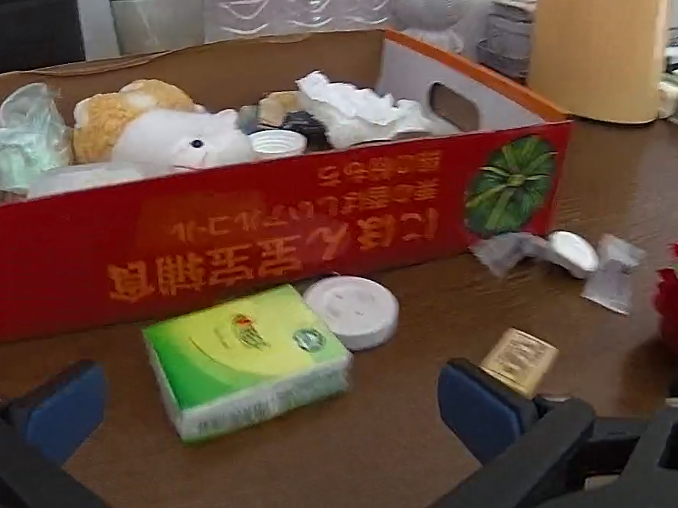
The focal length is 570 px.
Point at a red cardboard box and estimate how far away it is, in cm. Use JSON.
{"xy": [200, 249], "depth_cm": 23.5}
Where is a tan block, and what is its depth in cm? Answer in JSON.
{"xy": [520, 359], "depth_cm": 21.3}
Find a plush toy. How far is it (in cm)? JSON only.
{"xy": [169, 135], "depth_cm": 31.6}
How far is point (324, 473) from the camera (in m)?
0.177
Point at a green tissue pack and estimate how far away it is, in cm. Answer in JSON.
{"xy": [249, 359], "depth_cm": 19.8}
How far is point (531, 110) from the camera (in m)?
0.291
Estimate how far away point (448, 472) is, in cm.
17.3
